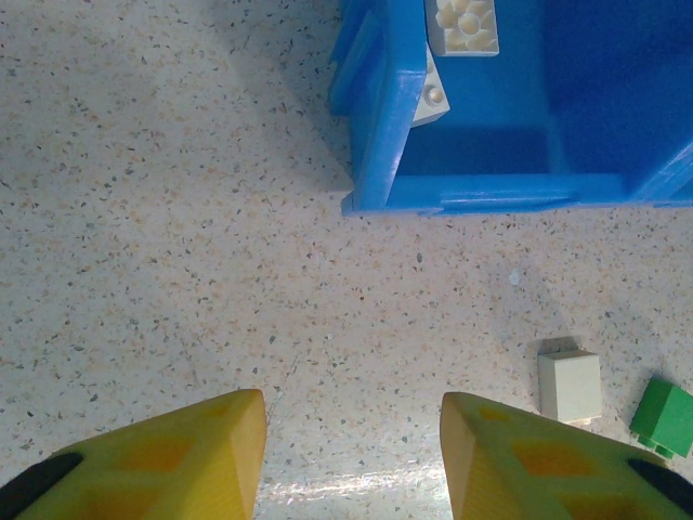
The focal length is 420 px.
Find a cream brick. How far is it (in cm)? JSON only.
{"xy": [570, 386], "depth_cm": 24.9}
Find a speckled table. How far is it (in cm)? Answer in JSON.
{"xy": [162, 217], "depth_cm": 21.6}
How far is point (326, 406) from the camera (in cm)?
23.4
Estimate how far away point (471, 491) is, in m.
0.07
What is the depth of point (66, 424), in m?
0.20
